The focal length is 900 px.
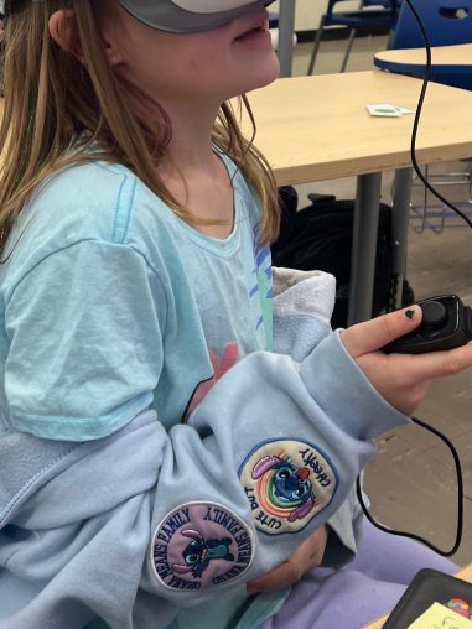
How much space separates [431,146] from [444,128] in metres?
0.15

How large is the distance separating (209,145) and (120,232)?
0.78ft

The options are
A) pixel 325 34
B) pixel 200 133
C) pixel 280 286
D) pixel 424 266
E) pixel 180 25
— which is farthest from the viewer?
pixel 325 34

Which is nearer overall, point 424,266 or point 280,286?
point 280,286

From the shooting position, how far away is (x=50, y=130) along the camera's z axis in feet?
2.57

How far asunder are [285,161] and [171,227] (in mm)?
647

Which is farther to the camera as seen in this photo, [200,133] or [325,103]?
[325,103]

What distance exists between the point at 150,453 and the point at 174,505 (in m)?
0.04

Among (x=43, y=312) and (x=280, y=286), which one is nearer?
(x=43, y=312)

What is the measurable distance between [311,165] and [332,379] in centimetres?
78

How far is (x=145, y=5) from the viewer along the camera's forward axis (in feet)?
2.26

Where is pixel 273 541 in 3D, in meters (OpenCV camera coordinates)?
(0.03, 0.16, 0.67)

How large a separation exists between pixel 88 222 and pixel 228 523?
24cm

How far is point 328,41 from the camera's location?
6912 mm

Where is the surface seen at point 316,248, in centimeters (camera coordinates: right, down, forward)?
(19, -16, 212)

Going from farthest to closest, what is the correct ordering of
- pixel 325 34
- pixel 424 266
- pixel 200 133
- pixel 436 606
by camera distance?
pixel 325 34
pixel 424 266
pixel 200 133
pixel 436 606

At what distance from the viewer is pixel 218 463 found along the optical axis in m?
0.65

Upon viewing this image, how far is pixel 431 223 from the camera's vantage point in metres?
3.26

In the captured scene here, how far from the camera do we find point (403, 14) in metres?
2.73

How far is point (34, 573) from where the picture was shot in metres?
0.67

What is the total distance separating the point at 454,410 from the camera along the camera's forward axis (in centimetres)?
217

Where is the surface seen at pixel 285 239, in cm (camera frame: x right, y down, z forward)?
(12, -18, 219)

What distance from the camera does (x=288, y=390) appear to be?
646mm
